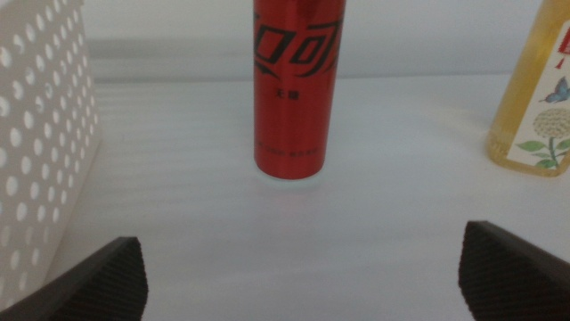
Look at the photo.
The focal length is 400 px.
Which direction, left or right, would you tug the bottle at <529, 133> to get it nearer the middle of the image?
Left.
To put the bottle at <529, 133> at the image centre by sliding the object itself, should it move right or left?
Left.
